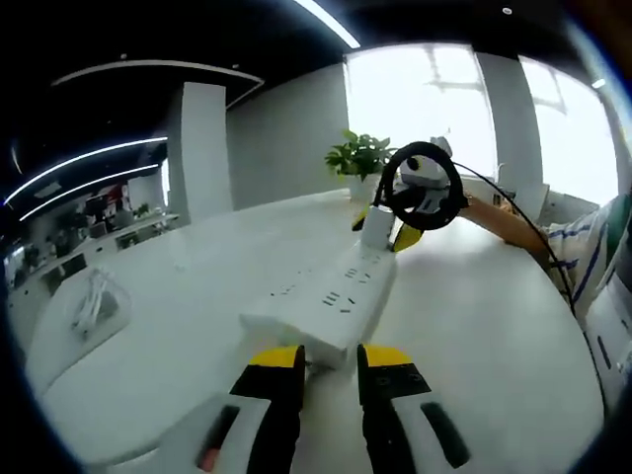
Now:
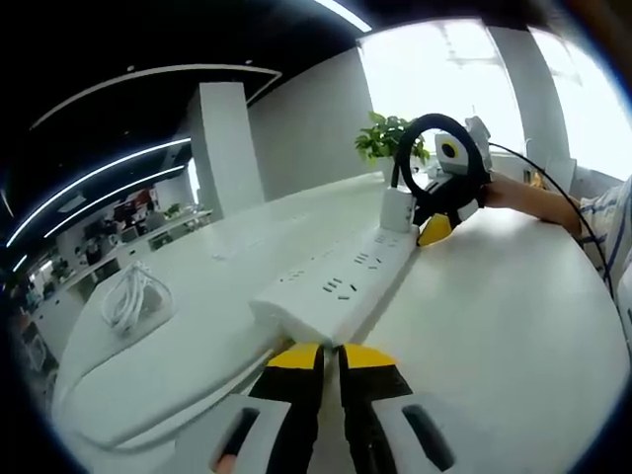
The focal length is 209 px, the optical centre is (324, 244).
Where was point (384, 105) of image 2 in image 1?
[360, 123]
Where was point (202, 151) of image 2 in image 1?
[177, 152]
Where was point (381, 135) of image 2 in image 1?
[352, 153]
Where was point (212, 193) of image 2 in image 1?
[182, 196]
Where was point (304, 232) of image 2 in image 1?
[263, 248]
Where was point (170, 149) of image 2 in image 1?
[147, 146]
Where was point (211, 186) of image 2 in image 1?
[182, 189]
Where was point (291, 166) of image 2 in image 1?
[262, 176]
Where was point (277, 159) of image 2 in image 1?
[250, 168]
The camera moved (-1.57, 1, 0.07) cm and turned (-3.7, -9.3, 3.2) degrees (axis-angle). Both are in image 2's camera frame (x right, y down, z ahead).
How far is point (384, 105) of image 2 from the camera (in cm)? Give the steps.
Same point in image 1: (360, 123)
Lens distortion: too large to triangulate
Depth by eye ≈ 220.8 cm
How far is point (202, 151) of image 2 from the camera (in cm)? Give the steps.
Same point in image 1: (177, 152)
Lens distortion: too large to triangulate
Depth by eye ≈ 237.9 cm
